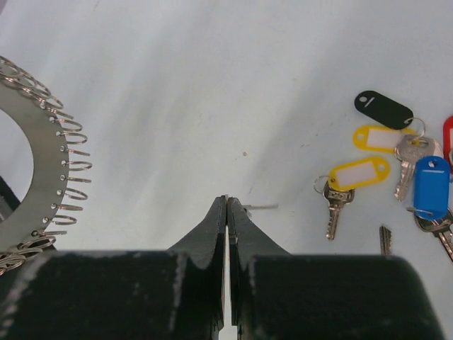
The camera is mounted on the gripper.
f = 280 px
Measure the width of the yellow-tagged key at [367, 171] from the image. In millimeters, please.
Approximately 21 millimeters.
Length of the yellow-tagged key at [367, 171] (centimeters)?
Estimated 4.9 centimeters.
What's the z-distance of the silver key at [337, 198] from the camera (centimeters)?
Approximately 23.7 centimeters.
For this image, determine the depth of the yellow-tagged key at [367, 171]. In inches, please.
Around 9.0 inches.
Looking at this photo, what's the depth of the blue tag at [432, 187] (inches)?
About 8.1 inches from the camera.
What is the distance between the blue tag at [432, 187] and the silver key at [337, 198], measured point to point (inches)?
Around 2.7 inches.
